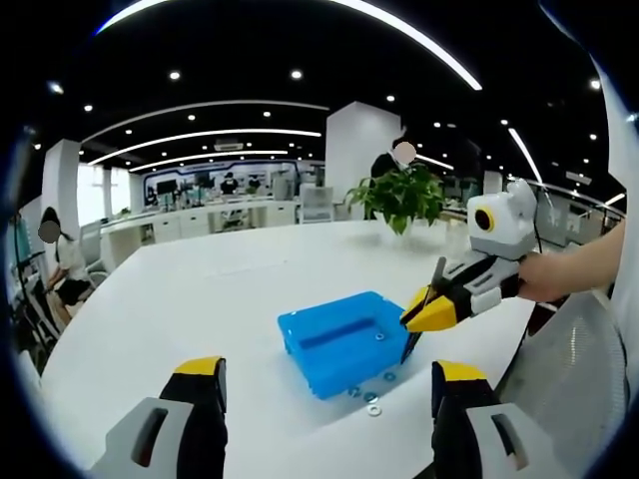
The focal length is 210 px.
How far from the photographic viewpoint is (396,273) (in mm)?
555

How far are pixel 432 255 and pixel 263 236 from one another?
73.0 cm

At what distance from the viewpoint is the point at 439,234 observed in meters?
1.126

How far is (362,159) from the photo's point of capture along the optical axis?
117.12 inches

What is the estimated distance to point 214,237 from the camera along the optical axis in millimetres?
941

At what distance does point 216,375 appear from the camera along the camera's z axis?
7.7cm

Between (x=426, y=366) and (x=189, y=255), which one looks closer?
(x=426, y=366)

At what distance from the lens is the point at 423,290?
0.207 meters

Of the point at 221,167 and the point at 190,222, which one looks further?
the point at 221,167

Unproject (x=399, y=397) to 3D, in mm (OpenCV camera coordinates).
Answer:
(82, 163, 201)

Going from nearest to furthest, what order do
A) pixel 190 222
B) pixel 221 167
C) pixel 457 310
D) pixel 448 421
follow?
pixel 448 421 → pixel 457 310 → pixel 190 222 → pixel 221 167

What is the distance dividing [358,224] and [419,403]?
3.761 feet

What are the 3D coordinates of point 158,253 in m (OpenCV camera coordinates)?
(-0.737, -0.026, 0.677)

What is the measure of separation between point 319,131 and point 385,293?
16.634ft

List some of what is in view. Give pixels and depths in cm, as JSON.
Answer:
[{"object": "blue container", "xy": [334, 344], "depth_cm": 29.2}]

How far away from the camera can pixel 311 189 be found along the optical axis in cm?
283.2

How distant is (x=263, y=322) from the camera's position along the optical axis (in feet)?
1.114

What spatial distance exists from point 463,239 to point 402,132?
3.393m
